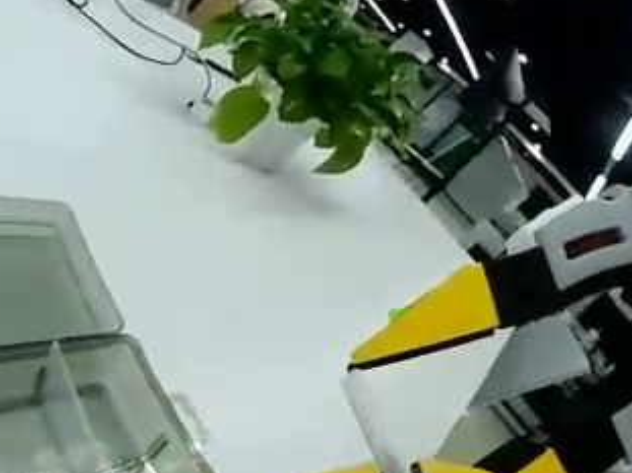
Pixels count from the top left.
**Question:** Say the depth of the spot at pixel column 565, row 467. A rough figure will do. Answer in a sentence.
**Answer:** From where the picture was taken, the spot at pixel column 565, row 467 is about 100 mm away.

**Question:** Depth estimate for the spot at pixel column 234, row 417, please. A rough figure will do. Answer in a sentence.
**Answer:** From the viewpoint of this photo, the spot at pixel column 234, row 417 is 288 mm away.

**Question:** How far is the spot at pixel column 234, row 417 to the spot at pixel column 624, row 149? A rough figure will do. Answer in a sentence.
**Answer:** In the real scene, the spot at pixel column 234, row 417 and the spot at pixel column 624, row 149 are separated by 5201 mm, point to point.

